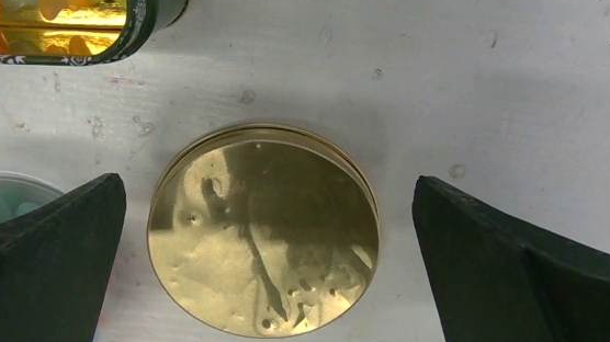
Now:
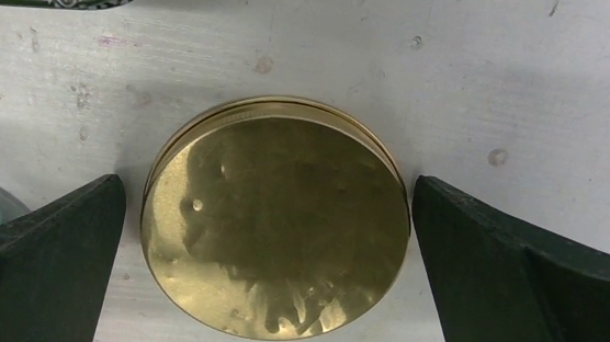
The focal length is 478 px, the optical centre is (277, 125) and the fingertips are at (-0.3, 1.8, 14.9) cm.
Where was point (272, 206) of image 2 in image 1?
[258, 217]
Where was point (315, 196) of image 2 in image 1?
[296, 209]
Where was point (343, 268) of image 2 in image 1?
[325, 272]
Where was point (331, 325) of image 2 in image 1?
[316, 324]
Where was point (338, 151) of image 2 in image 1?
[315, 170]
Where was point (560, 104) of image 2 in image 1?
[508, 123]
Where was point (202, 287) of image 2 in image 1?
[202, 290]
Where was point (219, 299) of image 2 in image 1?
[217, 301]
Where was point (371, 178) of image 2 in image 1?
[345, 193]
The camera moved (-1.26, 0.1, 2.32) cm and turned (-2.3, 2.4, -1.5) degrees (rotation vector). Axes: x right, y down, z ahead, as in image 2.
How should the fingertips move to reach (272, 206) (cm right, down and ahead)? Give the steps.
Same point in image 1: (258, 217)
Lens distortion: small
With the camera's turn undone = (258, 217) rotated by (2.3, -2.4, 1.5) degrees = (236, 197)
Disparity in x = 236 - 272 = -36 px
Pixels from centre = 236 - 277 = -41 px
Depth = (focal length · move right - pixels from centre · move ahead) / disparity = (478 · (-1.26) - (-41) · 2.32) / (-36) = (-602.28 - (-95.12)) / (-36) = -507.16 / (-36) = 14.1 cm
Right of the camera = (x - centre x) · depth / focal length = (272 - 277) · 14.1 / 478 = -0.1 cm
Down from the camera = (y - centre y) · depth / focal length = (206 - 125) · 14.1 / 478 = 2.4 cm
Offset = (right, down, depth) - fingertips = (-0.1, 2.4, 14.1) - (-0.3, 1.8, 14.9) = (0.2, 0.6, -0.8) cm
Would the fingertips close on that exact spot? yes
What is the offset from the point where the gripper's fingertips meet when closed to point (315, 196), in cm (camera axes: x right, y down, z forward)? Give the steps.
Same point in image 1: (296, 209)
Lens distortion: small
With the camera's turn undone = (296, 209) rotated by (2.3, -2.4, 1.5) degrees = (274, 189)
Disparity in x = 274 - 315 = -41 px
Pixels from centre = 274 - 277 = -3 px
Depth = (focal length · move right - pixels from centre · move ahead) / disparity = (478 · (-1.26) - (-3) · 2.32) / (-41) = (-602.28 - (-6.96)) / (-41) = -595.32 / (-41) = 14.5 cm
Right of the camera = (x - centre x) · depth / focal length = (315 - 277) · 14.5 / 478 = 1.2 cm
Down from the camera = (y - centre y) · depth / focal length = (196 - 125) · 14.5 / 478 = 2.2 cm
Offset = (right, down, depth) - fingertips = (1.2, 2.2, 14.5) - (-0.3, 1.8, 14.9) = (1.5, 0.4, -0.4) cm
Would the fingertips close on that exact spot? yes
